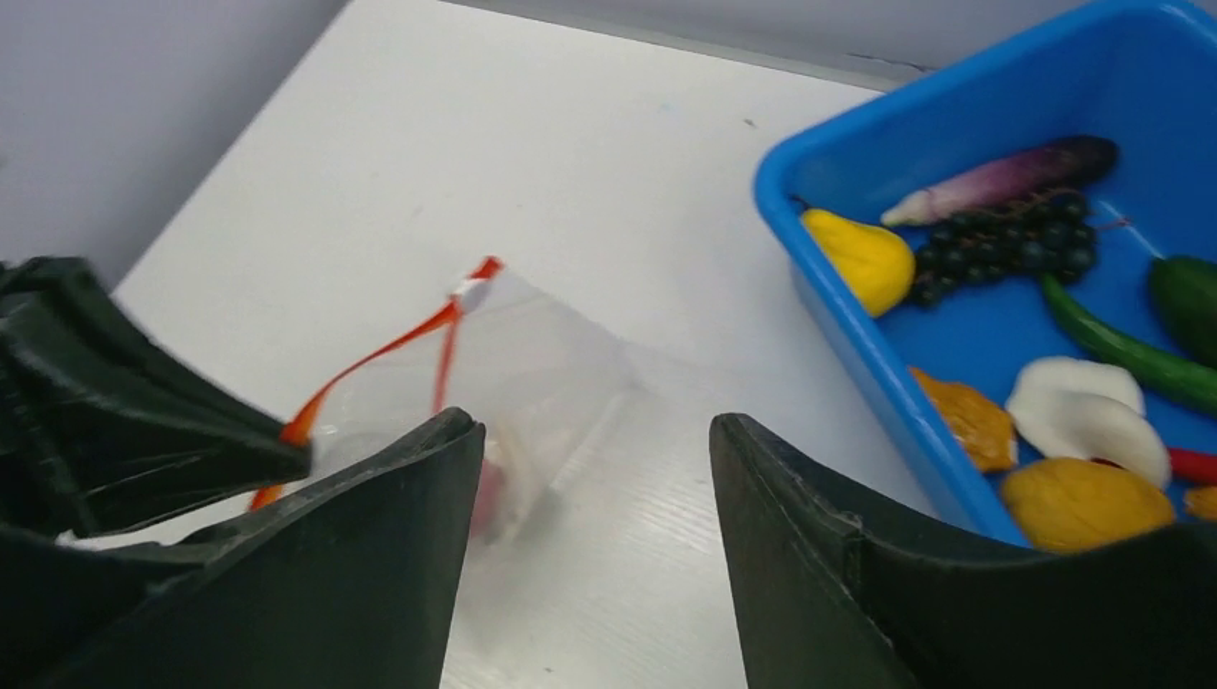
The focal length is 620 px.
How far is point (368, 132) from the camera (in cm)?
65.0
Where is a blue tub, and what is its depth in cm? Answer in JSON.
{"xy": [1108, 72], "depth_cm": 43.0}
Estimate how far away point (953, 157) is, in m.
0.459
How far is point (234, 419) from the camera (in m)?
0.258
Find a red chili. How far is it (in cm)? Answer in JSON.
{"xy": [1193, 465], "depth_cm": 37.4}
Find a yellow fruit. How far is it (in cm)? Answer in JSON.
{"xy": [868, 254], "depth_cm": 42.3}
